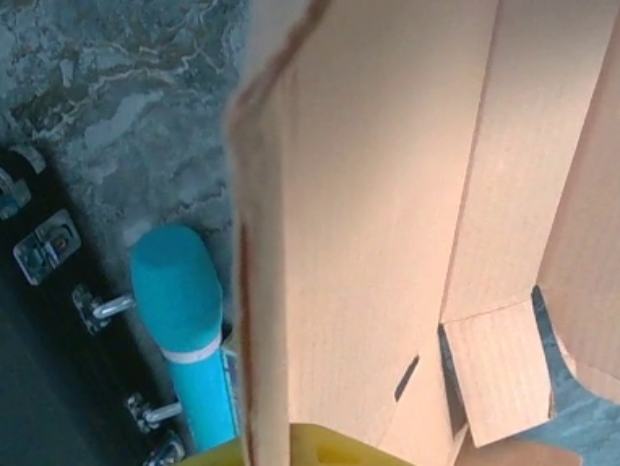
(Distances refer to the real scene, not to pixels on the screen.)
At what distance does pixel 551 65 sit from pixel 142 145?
0.203 m

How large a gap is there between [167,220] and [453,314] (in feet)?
0.587

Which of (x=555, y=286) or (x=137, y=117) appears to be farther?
(x=137, y=117)

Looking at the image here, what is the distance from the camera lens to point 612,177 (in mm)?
195

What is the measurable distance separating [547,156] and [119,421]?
1.076 ft

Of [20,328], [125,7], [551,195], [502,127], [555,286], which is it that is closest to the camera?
[502,127]

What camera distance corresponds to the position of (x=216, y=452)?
0.083m

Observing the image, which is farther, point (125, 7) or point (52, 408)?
point (52, 408)

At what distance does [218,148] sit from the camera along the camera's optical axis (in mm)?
289

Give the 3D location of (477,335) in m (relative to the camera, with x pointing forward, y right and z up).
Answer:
(0.220, 0.057, -0.035)

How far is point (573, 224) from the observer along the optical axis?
20.8 cm

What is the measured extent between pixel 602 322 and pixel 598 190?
0.176 feet

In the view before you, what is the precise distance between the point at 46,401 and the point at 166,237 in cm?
15.9

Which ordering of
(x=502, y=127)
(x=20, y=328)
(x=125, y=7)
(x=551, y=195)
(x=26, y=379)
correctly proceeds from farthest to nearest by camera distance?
(x=26, y=379)
(x=20, y=328)
(x=125, y=7)
(x=551, y=195)
(x=502, y=127)

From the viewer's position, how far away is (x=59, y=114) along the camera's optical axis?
1.072 ft

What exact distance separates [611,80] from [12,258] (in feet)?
0.946

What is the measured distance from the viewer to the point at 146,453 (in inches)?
17.30

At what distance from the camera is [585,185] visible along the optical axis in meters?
0.199

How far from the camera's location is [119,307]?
14.65 inches

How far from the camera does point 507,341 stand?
22.2cm

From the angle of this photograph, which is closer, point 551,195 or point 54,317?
point 551,195

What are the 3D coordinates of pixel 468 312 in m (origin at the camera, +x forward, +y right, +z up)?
(0.216, 0.053, -0.027)

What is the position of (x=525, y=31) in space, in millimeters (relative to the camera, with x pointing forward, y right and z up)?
(167, 56, 52)
